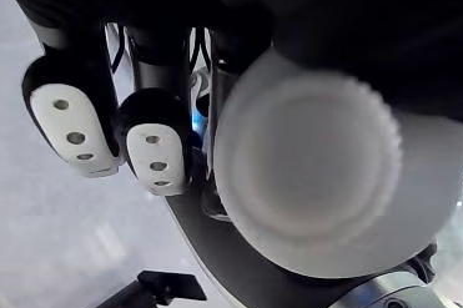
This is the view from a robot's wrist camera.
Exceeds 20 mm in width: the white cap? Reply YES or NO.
YES
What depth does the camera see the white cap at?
67 mm
